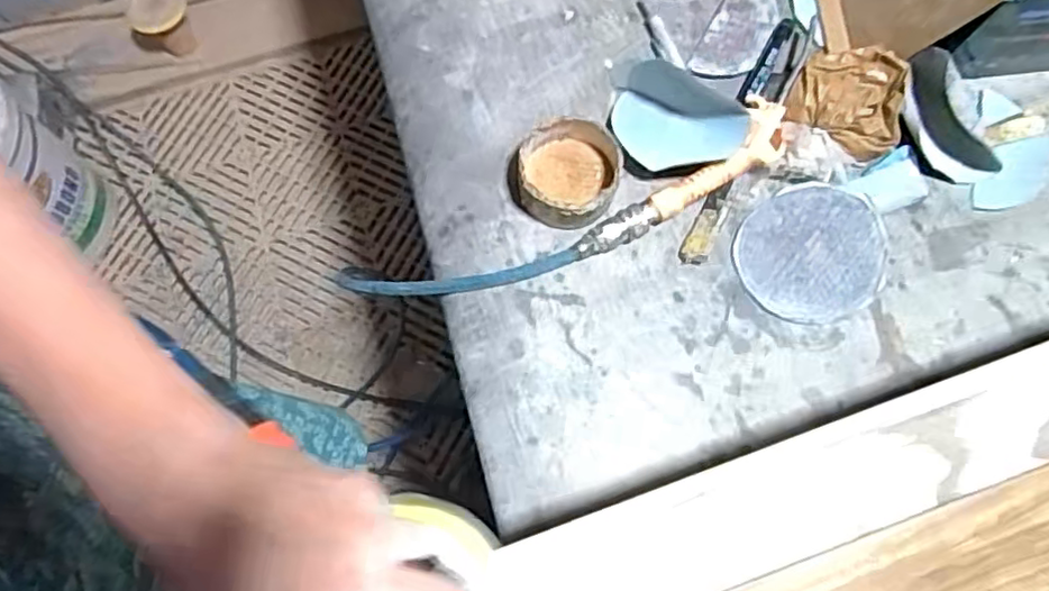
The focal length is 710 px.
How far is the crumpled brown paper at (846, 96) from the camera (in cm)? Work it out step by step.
Edge pixels: (783, 103), (903, 103)
Physical size ≈ 9.8 cm
Size in the image = 903 − 783 = 120 px
Distance = focal length × physical size ÷ size in the image = 710 × 9.8 ÷ 120 = 58.0 cm
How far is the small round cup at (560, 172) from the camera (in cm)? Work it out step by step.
Edge pixels: (506, 172), (620, 172)
Physical size ≈ 9.4 cm
Size in the image = 620 − 506 = 114 px
Distance = focal length × physical size ÷ size in the image = 710 × 9.4 ÷ 114 = 58.5 cm
